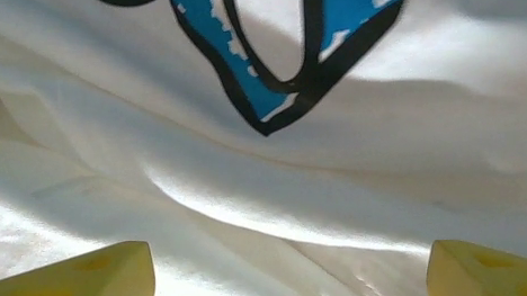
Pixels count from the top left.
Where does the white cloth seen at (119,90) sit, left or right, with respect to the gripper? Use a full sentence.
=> From the hand's current position, the white cloth seen at (119,90) is to the left.
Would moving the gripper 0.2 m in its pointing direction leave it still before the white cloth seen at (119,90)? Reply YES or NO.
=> NO
